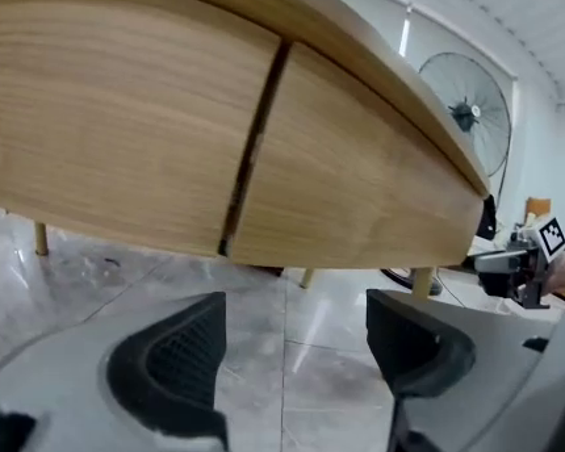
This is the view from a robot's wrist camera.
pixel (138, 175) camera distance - 0.076 metres
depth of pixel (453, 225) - 0.215 metres
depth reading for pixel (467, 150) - 0.135 metres
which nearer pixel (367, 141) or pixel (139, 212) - pixel (139, 212)
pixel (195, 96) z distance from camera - 0.071 metres
